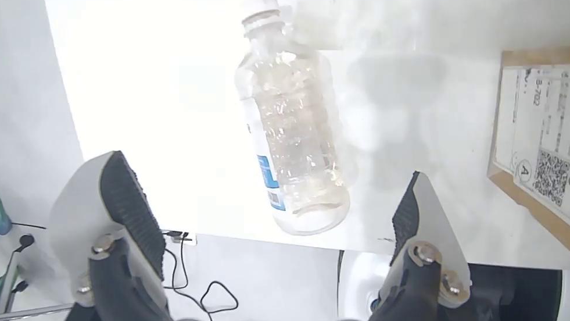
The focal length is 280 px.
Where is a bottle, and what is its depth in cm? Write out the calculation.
Location: (277, 78)
Endpoints: (246, 123), (325, 105)
Apparent size = √((325 - 246)² + (123 - 105)²) = 81 px
Actual size ≈ 6.7 cm
Distance = focal length × actual size / apparent size = 280 × 6.7 / 81 = 23.2 cm
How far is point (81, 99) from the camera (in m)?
0.300
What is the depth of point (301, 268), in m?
1.064
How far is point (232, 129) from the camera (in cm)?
27.0
